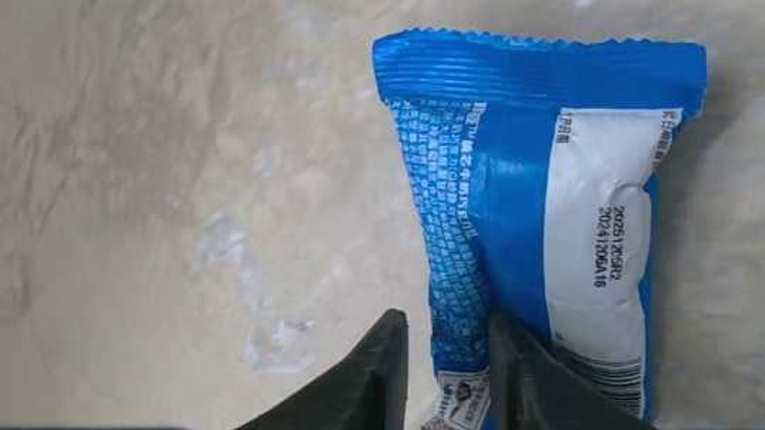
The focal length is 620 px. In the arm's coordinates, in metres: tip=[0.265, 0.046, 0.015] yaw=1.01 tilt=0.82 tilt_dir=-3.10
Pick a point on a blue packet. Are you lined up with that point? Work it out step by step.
Blue packet: at (538, 120)
Where the gripper would land if lowered straight down: (448, 322)
Gap right in the image: about 0.027 m
Gap up in the image: about 0.048 m
Image right, in the arm's axes = (cos(yaw), sin(yaw)) = (cos(1.01), sin(1.01)) = (0.532, 0.847)
Image up, in the arm's axes = (-sin(yaw), cos(yaw)) = (-0.847, 0.532)
Move = gap right * image right + gap up * image up = 0.027 * (0.532, 0.847) + 0.048 * (-0.847, 0.532) = (-0.026, 0.048) m
New position = tip + move = (0.265, 0.046) + (-0.026, 0.048) = (0.239, 0.094) m
Length of the move = sqrt((-0.026)^2 + 0.048^2) = 0.055 m
Lined up (within 0.02 m)? 0.055 >= 0.02, so no
